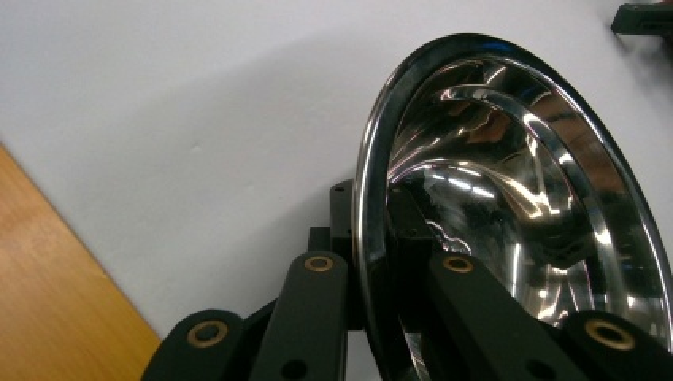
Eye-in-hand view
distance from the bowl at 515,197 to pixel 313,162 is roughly 10 cm
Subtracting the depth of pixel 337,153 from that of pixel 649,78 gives 16 cm.
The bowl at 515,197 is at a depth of 17 cm.
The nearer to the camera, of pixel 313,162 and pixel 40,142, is pixel 40,142.
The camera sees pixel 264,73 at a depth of 15 cm.
